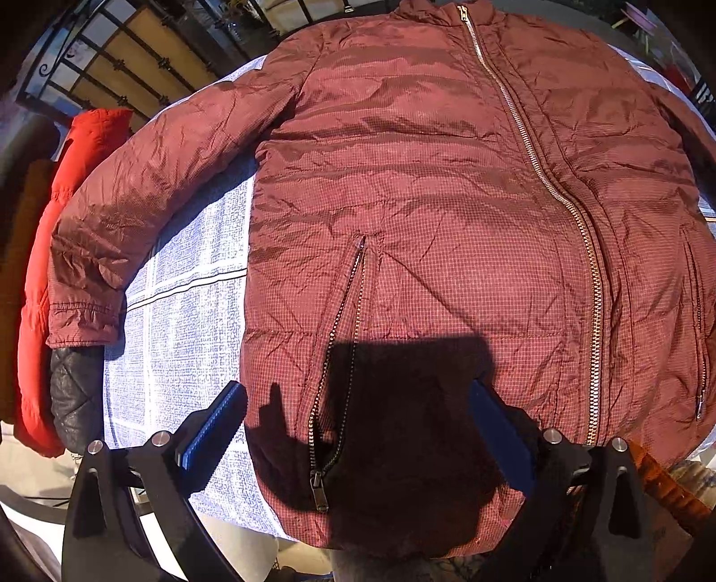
distance from camera to the unzipped pocket @ (340, 358) (centimetres):
15.3
distance from camera to the blue-white cloth @ (188, 314) (centimetres):
23.9
distance from camera to the jacket @ (447, 202) (centimetres):
15.6
distance from camera to the spot at (455, 246) (centimetres):
14.5
distance from camera to the spot at (269, 300) (centimetres):
17.1
distance from camera to the spot at (543, 312) (centimetres):
12.8
depth to the spot at (487, 305) (centimetres):
13.6
viewer distance to the spot at (318, 101) (centimetres):
21.0
